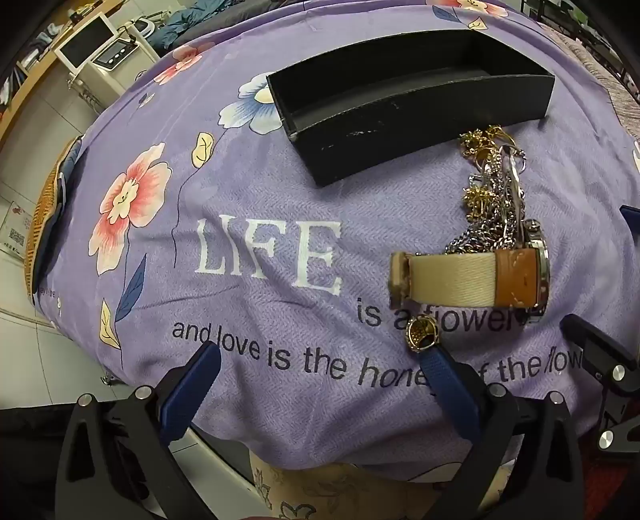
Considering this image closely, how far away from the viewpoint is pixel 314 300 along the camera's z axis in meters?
0.11

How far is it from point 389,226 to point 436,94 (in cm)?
7.6

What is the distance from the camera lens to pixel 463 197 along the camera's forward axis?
10.8 cm

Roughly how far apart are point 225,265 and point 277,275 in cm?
4.2

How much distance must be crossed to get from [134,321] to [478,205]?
23.5 centimetres

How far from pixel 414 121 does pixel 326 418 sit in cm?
15.5

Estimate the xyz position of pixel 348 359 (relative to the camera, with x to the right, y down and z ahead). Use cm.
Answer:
(1.3, 4.0, 10.4)

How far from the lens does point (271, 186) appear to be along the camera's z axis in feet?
0.46

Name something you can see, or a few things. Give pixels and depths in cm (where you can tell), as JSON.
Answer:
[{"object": "small gold ring", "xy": [422, 334]}, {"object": "long black open box", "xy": [408, 104], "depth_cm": 9.3}, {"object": "screen", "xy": [87, 42]}, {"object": "purple cloth", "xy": [256, 224], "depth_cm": 13.0}]

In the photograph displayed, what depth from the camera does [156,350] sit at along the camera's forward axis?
0.444 ft

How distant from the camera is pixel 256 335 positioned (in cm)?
12.0

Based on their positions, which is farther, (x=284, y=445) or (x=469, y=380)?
(x=284, y=445)

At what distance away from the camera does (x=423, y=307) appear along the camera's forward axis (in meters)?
0.10

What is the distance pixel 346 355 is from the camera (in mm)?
105

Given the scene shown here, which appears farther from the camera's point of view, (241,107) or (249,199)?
(241,107)

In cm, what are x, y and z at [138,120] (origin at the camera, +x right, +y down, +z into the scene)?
(-32.8, -27.2, 28.8)

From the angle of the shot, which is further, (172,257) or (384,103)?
(172,257)

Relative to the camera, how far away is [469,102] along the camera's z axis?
0.09 metres
